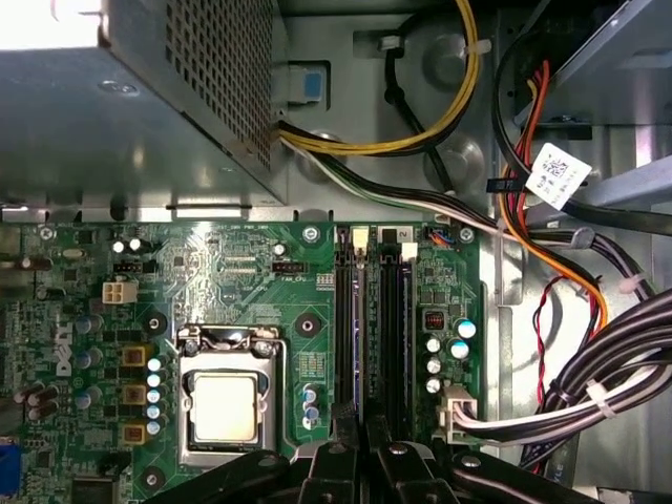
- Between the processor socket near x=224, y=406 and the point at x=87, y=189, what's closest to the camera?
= point at x=87, y=189
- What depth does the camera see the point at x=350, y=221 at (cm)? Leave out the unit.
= 19.9
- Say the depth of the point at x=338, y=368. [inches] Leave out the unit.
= 7.4
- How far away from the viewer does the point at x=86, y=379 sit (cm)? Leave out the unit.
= 20.2
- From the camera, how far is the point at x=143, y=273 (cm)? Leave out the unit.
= 20.2
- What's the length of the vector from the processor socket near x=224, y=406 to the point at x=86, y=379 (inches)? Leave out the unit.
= 2.8
